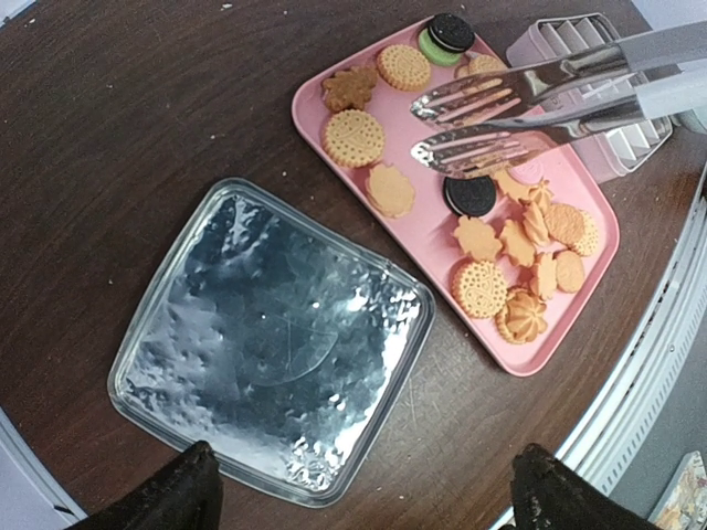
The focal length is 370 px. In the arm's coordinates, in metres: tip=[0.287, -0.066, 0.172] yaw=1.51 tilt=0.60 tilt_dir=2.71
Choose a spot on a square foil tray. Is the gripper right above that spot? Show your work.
Square foil tray: at (271, 336)
Spot straight below the gripper: (310, 380)
Offset right in the image ≈ -0.027 m
Offset up in the image ≈ 0.030 m
Image right, in the arm's axes = (cos(yaw), sin(yaw)) = (cos(1.51), sin(1.51)) = (0.061, 0.998)
Image up, in the arm's axes = (-sin(yaw), cos(yaw)) = (-0.998, 0.061)
Move = offset right × image right + offset up × image up = -0.027 × (0.061, 0.998) + 0.030 × (-0.998, 0.061) = (-0.032, -0.025) m
Goal = tip + move = (0.287, -0.066) + (-0.032, -0.025) = (0.255, -0.091) m
Distance to move = √((-0.032)² + (-0.025)²) = 0.041 m
Lined up (within 0.02 m)? 0.041 ≥ 0.02, so no
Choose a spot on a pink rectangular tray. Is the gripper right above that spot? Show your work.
Pink rectangular tray: at (425, 237)
Spot straight below the gripper: (310, 380)
Offset right in the image ≈ 0.087 m
Offset up in the image ≈ 0.105 m
Image right, in the arm's axes = (cos(yaw), sin(yaw)) = (cos(1.51), sin(1.51)) = (0.061, 0.998)
Image up, in the arm's axes = (-sin(yaw), cos(yaw)) = (-0.998, 0.061)
Move = offset right × image right + offset up × image up = 0.087 × (0.061, 0.998) + 0.105 × (-0.998, 0.061) = (-0.099, 0.093) m
Goal = tip + move = (0.287, -0.066) + (-0.099, 0.093) = (0.188, 0.027) m
Distance to move = √((-0.099)² + 0.093²) = 0.136 m
Lined up (within 0.02 m)? 0.136 ≥ 0.02, so no
